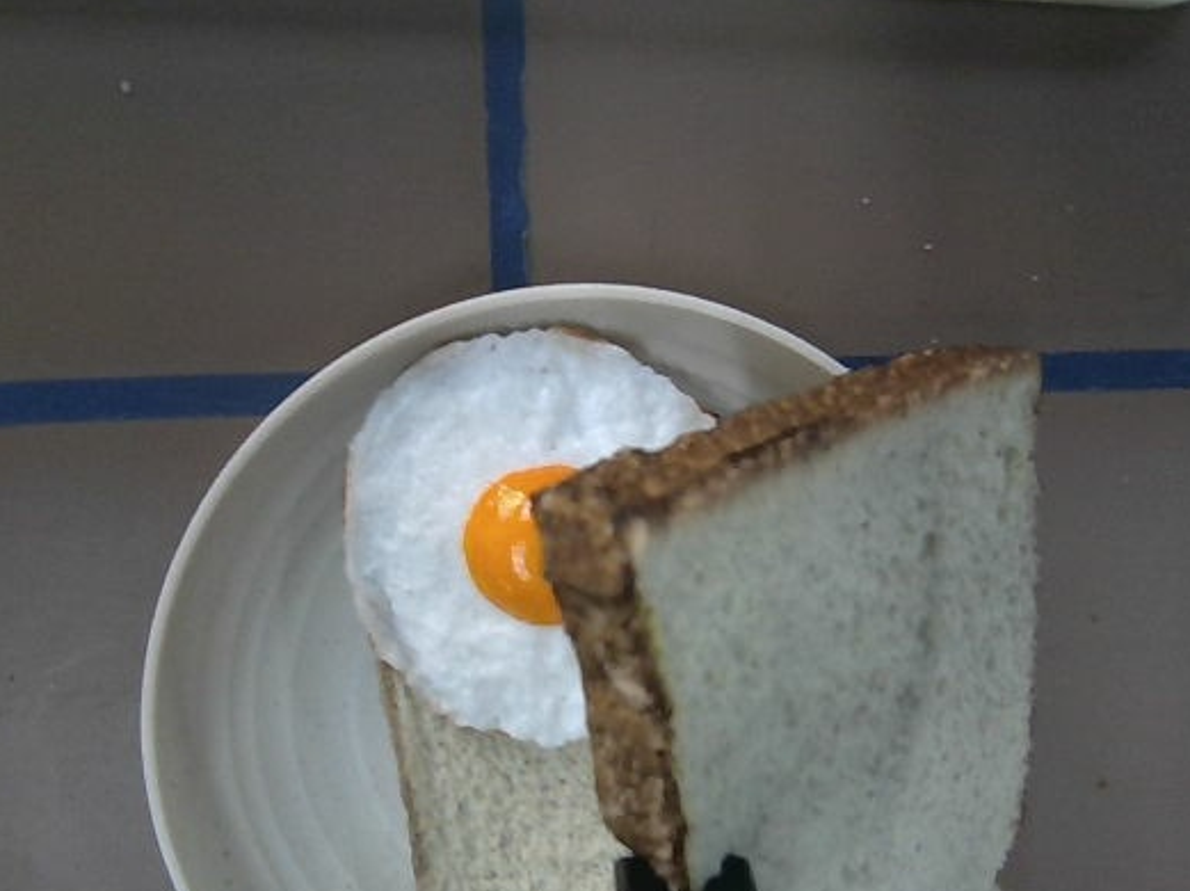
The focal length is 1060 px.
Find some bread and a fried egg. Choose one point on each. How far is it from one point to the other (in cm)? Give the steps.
Bread: pixel (798, 586), depth ~ 14.7 cm
Fried egg: pixel (494, 416), depth ~ 21.0 cm
Offset across the image ~ 5.7 cm
Depth offset = 21.0 - 14.7 = 6.3 cm
Straight-line distance = sqrt(offset across the image**2 + depth offset**2) = sqrt(5.7**2 + 6.3**2) = 8.5 cm
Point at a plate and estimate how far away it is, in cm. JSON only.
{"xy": [266, 741], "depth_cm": 22.1}
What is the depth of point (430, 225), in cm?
23.1
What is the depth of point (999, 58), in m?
0.24
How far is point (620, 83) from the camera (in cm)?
23.4
